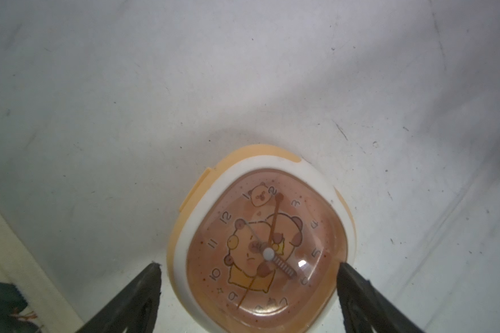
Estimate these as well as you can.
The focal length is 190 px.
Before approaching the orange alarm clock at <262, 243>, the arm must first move 0.01 metres to the right and 0.01 metres up.
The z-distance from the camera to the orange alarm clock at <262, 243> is 0.10 metres.
